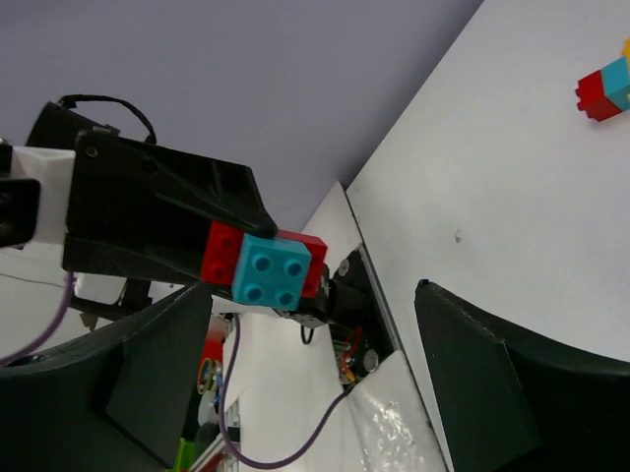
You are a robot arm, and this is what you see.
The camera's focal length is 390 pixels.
[INFO] depth to point (255, 350) (millimeters): 884
[INFO] point (166, 114) z distance from camera (millimeters): 636
[INFO] z offset point (216, 323) from point (374, 239) (millimeters): 2108
[INFO] camera depth of point (198, 314) (millimeters): 133
